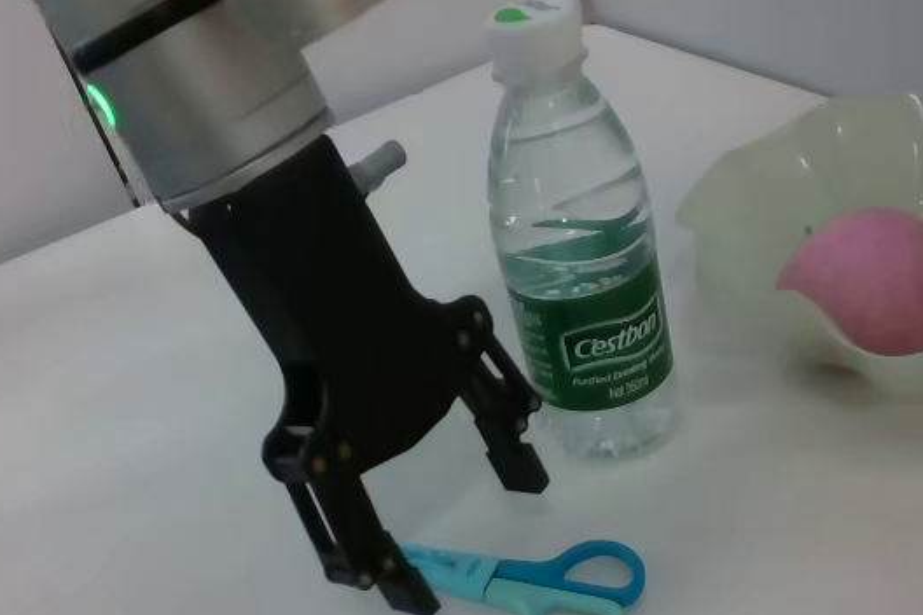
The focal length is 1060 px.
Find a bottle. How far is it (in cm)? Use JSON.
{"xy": [569, 193], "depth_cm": 37.1}
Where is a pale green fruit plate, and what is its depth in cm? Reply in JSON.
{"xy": [906, 152], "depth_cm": 50.8}
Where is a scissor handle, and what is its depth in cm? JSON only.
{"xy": [549, 575], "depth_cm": 38.3}
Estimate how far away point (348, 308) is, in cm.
30.3
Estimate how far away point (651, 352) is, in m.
0.41
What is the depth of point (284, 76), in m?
0.28
